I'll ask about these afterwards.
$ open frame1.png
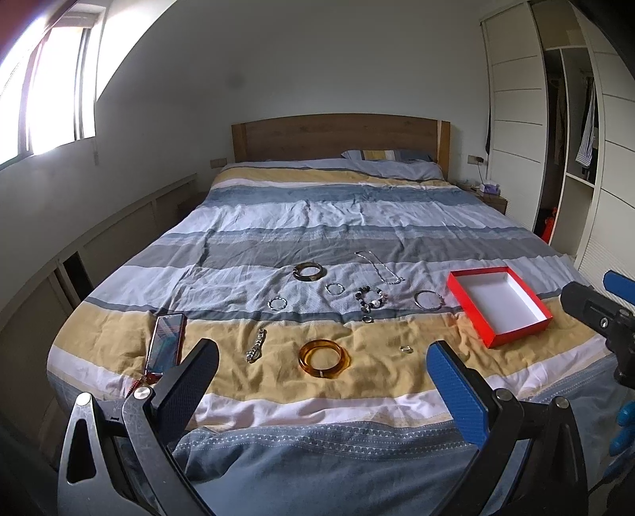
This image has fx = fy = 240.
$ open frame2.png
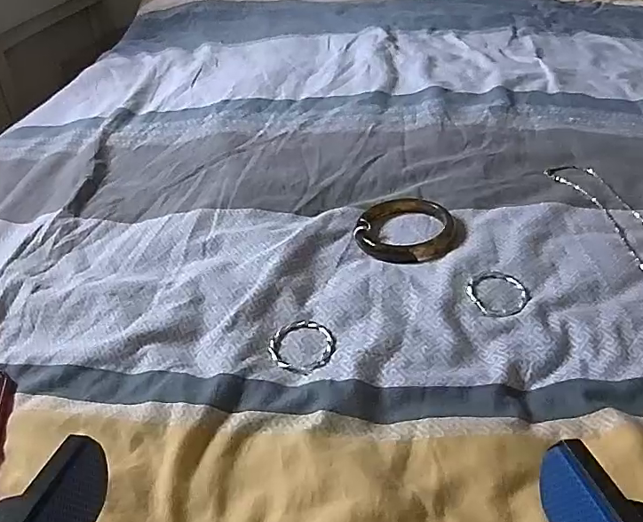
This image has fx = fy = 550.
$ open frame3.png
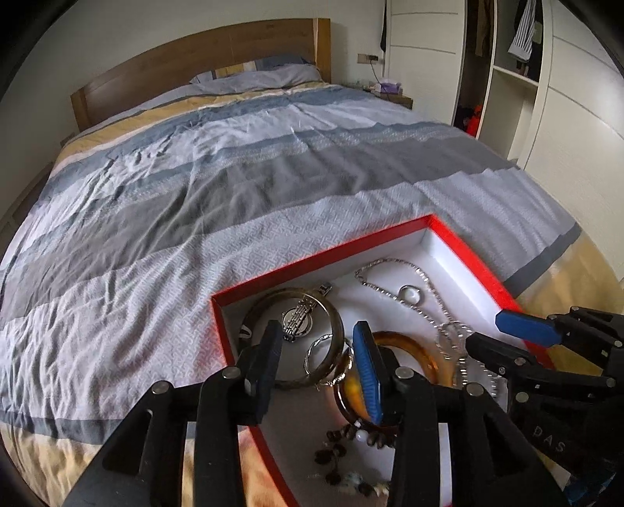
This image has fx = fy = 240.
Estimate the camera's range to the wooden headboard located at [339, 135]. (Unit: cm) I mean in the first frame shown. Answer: 176cm.
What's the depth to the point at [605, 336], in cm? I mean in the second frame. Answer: 30cm.
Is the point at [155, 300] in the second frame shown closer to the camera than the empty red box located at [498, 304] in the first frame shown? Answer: Yep.
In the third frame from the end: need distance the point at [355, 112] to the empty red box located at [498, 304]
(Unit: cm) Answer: 186cm.
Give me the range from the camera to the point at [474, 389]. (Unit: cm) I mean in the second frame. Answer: 29cm.
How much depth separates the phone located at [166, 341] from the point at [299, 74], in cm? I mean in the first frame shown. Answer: 112cm.
